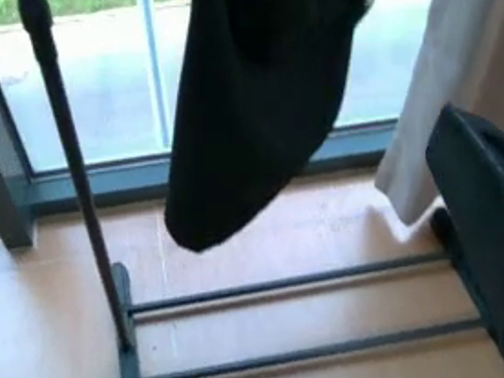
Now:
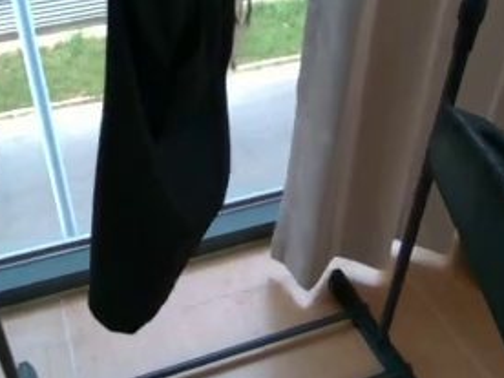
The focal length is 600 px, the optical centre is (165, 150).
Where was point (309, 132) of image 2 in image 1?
[435, 61]
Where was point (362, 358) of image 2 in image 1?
[457, 301]
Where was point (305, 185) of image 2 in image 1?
[422, 117]
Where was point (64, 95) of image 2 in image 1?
out of view
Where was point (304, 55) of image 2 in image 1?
out of view
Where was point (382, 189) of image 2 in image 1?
out of view
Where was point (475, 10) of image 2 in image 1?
out of view
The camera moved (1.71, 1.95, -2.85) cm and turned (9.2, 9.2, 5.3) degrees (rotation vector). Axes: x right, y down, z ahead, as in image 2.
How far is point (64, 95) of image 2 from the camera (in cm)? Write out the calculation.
Match in image 1: out of view, so can't triangulate
Depth ≈ 130.3 cm
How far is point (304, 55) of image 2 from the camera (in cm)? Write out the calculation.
Match in image 1: out of view, so can't triangulate
Depth ≈ 112.9 cm
